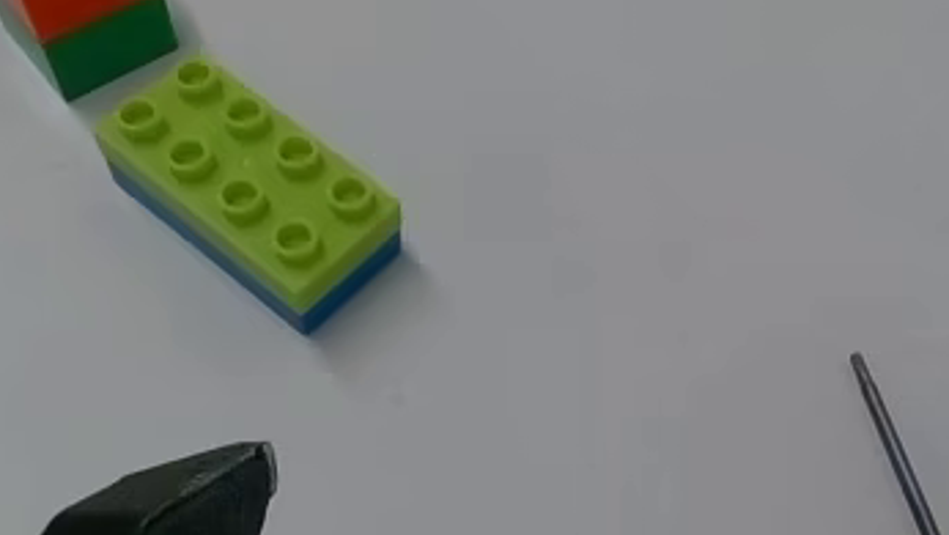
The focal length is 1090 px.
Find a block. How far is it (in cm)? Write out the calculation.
Pixel: (286, 215)
Endpoints: (138, 94), (366, 279)
Span in the image = √((366 − 138)² + (279 − 94)²) = 294 px
Real span ≈ 6.3 cm
Distance from the camera = focal length × real span ÷ span in the image = 1090 × 6.3 ÷ 294 = 23.4 cm
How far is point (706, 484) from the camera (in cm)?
22.8
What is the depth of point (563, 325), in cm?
24.4
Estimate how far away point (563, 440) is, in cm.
23.0
